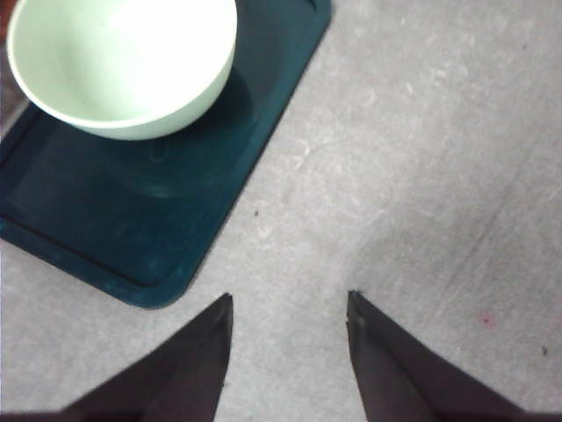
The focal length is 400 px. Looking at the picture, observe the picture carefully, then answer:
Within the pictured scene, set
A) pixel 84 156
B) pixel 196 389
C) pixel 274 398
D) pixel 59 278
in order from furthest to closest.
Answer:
1. pixel 84 156
2. pixel 59 278
3. pixel 274 398
4. pixel 196 389

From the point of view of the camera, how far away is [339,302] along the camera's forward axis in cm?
24.9

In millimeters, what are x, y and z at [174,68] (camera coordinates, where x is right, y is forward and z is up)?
(-82, 287, 102)

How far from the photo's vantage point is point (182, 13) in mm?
279

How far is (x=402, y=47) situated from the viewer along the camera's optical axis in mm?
302

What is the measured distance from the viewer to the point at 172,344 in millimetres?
91

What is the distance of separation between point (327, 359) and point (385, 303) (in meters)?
0.049

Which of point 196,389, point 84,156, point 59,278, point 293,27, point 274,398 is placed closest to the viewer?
point 196,389

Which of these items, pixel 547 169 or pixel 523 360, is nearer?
pixel 523 360

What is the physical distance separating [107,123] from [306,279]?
0.147 m

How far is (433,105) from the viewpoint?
288mm

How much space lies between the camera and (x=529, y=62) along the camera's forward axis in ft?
0.979

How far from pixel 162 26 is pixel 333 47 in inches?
4.97

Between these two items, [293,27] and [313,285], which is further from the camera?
[293,27]

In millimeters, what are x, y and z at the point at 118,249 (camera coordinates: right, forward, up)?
(-109, 255, -25)

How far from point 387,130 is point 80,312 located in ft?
0.774

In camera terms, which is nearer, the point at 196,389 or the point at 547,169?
the point at 196,389

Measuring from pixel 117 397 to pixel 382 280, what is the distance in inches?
8.02

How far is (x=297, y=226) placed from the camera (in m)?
0.263

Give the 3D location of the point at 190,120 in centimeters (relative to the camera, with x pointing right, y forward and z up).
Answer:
(-6.0, 24.4, 5.5)

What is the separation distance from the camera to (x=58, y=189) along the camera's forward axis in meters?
0.268

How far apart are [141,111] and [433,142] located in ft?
0.675

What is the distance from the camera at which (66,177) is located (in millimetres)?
270
